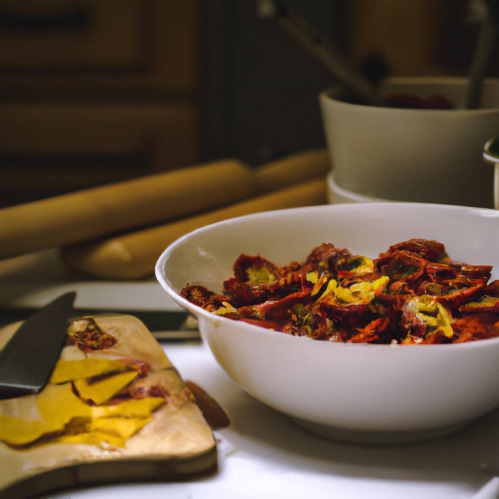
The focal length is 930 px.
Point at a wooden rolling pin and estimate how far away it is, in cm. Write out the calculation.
Position in the image: (157, 238)
Edges: (73, 268), (325, 184)
Apparent span = √((325 − 73)² + (268 − 184)²) = 266 px
Real span ≈ 25.2 cm
Depth = focal length × real span / apparent span = 930 × 25.2 / 266 = 88.1 cm
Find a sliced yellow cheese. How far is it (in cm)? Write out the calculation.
Position in the image: (106, 431)
Edges: (57, 440), (149, 420)
Apparent span = √((149 − 57)² + (440 − 420)²) = 94 px
Real span ≈ 6.0 cm
Depth = focal length × real span / apparent span = 930 × 6.0 / 94 = 59.4 cm
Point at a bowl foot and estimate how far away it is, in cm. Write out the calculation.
Position in the image: (376, 435)
Edges: (291, 417), (466, 425)
Apparent span = √((466 − 291)² + (425 − 417)²) = 175 px
Real span ≈ 11.1 cm
Depth = focal length × real span / apparent span = 930 × 11.1 / 175 = 59.0 cm
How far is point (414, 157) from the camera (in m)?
0.799
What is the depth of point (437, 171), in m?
0.798
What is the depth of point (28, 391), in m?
0.617
